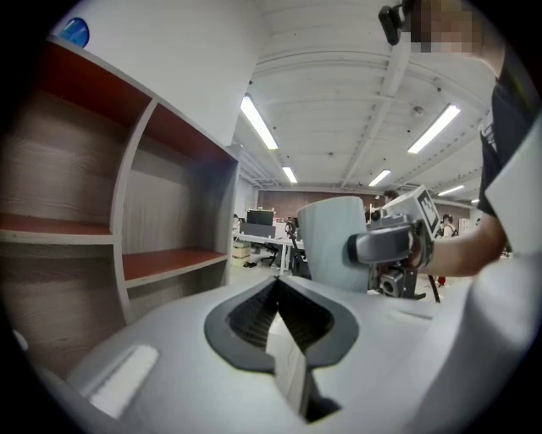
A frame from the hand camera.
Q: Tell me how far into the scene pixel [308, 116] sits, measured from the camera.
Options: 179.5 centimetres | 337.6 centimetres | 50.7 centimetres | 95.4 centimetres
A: 179.5 centimetres
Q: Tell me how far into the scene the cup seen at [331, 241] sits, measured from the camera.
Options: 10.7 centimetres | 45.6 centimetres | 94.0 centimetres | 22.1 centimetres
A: 10.7 centimetres
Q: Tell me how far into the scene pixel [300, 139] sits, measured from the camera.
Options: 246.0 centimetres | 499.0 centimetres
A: 246.0 centimetres
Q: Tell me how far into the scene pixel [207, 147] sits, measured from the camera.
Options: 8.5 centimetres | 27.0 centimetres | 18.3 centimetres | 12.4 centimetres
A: 27.0 centimetres
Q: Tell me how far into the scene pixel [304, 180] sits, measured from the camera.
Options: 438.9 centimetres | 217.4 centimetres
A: 438.9 centimetres
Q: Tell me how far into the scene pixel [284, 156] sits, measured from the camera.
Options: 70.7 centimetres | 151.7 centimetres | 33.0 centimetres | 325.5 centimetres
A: 325.5 centimetres
